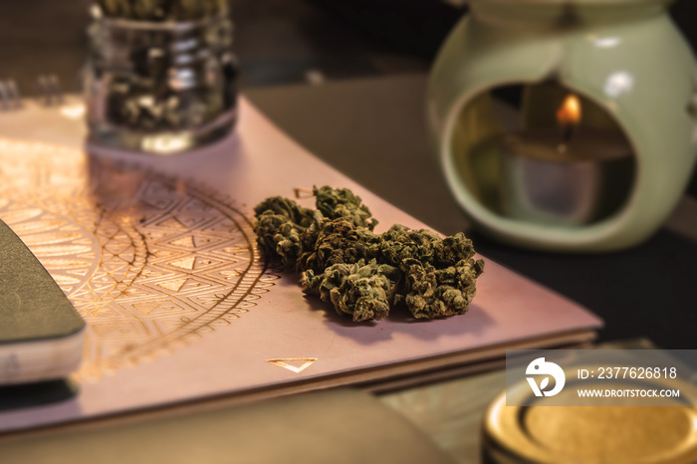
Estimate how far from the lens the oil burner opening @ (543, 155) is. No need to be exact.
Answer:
It's roughly 36 cm from the lens.
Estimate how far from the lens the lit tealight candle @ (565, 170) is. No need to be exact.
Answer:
It's roughly 36 cm from the lens.
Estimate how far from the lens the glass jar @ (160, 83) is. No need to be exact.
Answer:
It's roughly 37 cm from the lens.
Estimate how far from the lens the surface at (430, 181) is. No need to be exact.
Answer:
It's roughly 39 cm from the lens.
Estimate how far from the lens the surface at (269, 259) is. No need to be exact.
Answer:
It's roughly 31 cm from the lens.
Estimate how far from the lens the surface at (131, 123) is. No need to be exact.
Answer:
It's roughly 38 cm from the lens.
